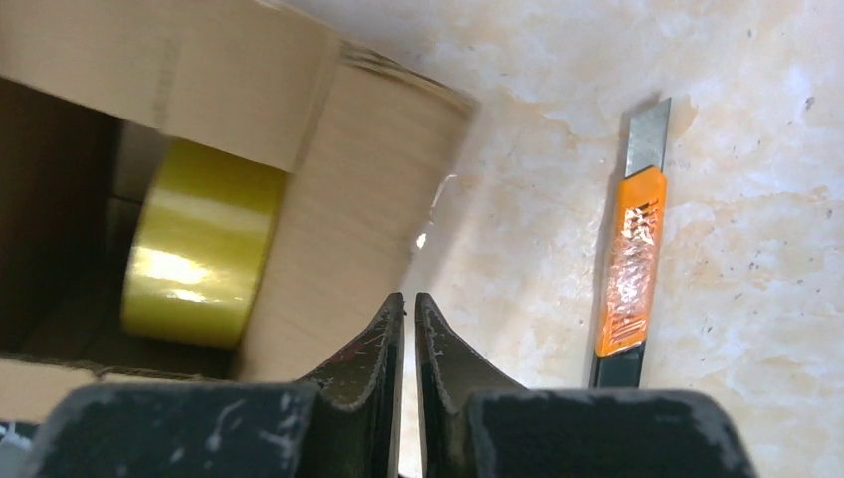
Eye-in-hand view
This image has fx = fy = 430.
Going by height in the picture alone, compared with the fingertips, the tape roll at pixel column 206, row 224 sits higher.
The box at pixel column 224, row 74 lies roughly 9.3cm from the fingertips.
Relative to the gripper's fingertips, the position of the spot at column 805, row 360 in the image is lower.
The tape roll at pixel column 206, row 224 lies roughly 8.3cm from the fingertips.
